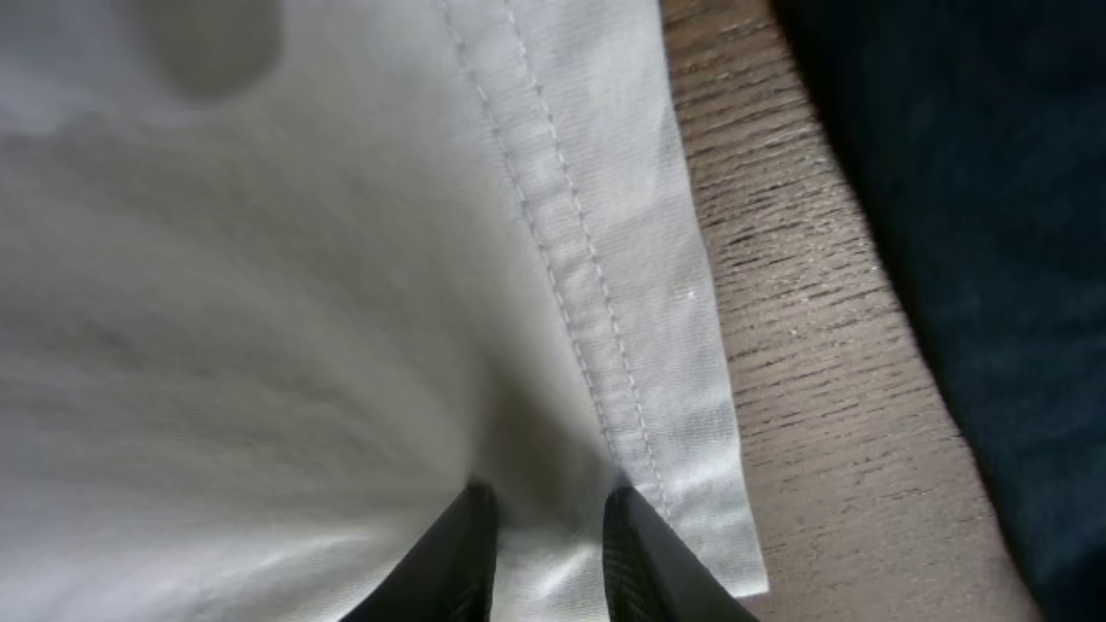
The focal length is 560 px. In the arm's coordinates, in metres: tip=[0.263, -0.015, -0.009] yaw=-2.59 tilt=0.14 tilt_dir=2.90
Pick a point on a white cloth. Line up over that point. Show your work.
White cloth: at (358, 292)
Going straight down, the gripper lands at: (545, 502)
Error right in the picture: about -0.025 m
Error up in the picture: about 0.041 m
Picture right, in the arm's axes = (cos(yaw), sin(yaw)) = (cos(-2.59), sin(-2.59)) = (-0.852, -0.524)
Picture up, in the arm's axes = (-sin(yaw), cos(yaw)) = (0.524, -0.852)
Move = error right * picture right + error up * picture up = -0.025 * (-0.852, -0.524) + 0.041 * (0.524, -0.852) = (0.043, -0.022) m
Goal = tip + move = (0.263, -0.015) + (0.043, -0.022) = (0.306, -0.037) m
Length of the move = sqrt(0.043^2 + (-0.022)^2) = 0.048 m
Lined up before moving (within 0.02 m)? 0.048 >= 0.02, so no
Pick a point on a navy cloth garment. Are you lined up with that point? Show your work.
Navy cloth garment: at (958, 85)
Going straight down, the gripper lands at: (545, 502)
Error right in the picture: about 0.045 m
Error up in the picture: about 0.069 m
Picture right, in the arm's axes = (cos(yaw), sin(yaw)) = (cos(-2.59), sin(-2.59)) = (-0.852, -0.524)
Picture up, in the arm's axes = (-sin(yaw), cos(yaw)) = (0.524, -0.852)
Move = error right * picture right + error up * picture up = 0.045 * (-0.852, -0.524) + 0.069 * (0.524, -0.852) = (-0.002, -0.082) m
Goal = tip + move = (0.263, -0.015) + (-0.002, -0.082) = (0.261, -0.097) m
Length of the move = sqrt((-0.002)^2 + (-0.082)^2) = 0.082 m
Lined up (within 0.02 m)? 0.082 >= 0.02, so no
